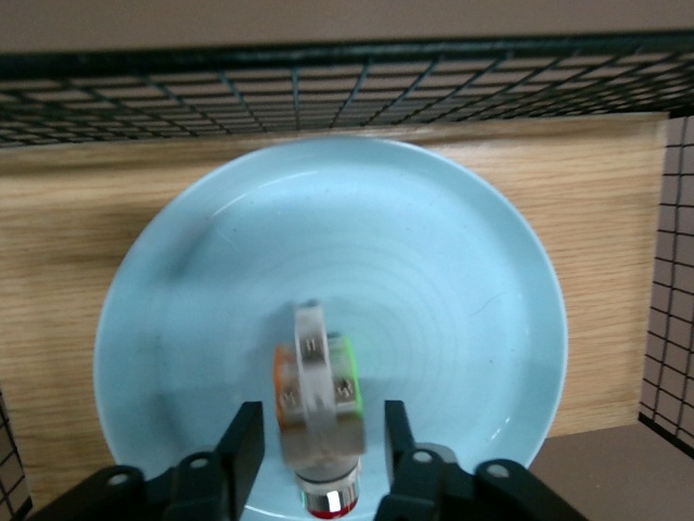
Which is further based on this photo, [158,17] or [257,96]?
[158,17]

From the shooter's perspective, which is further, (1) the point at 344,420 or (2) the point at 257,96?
(1) the point at 344,420

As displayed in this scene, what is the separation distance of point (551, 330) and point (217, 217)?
0.14m

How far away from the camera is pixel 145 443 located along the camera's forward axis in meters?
0.17

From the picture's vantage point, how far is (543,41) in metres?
0.07

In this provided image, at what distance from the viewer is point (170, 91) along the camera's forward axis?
0.283 ft

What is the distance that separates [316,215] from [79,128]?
81 mm

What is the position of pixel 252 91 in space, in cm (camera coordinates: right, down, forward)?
(-2.1, -3.7, 9.0)

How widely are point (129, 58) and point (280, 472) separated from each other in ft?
0.57

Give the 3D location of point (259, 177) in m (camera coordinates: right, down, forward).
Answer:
(-0.033, -0.032, 0.152)

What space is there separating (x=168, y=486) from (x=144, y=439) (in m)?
0.07

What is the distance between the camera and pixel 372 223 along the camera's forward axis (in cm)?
16.8

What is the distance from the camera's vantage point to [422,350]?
0.18 meters

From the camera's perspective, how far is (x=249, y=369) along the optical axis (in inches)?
6.94

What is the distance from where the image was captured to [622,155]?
0.595 feet

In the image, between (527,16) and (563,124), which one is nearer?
(563,124)

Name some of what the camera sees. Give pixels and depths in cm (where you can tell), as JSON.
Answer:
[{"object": "plate", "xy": [434, 282], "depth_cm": 17.8}, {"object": "red button", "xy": [334, 510]}]

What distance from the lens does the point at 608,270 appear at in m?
0.19
